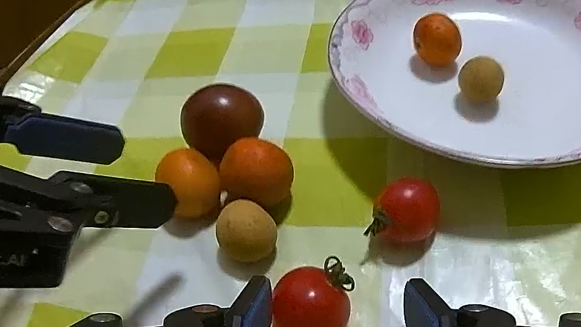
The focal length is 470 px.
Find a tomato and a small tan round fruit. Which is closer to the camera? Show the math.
Tomato: at (310, 307), depth ~ 15.0 cm
Small tan round fruit: at (247, 232), depth ~ 18.7 cm
Comparison: 15.0 < 18.7
Answer: tomato
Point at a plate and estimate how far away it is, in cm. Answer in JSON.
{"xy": [580, 78], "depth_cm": 24.1}
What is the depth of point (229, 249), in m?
0.190
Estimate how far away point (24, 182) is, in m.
0.115
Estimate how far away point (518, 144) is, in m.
0.219
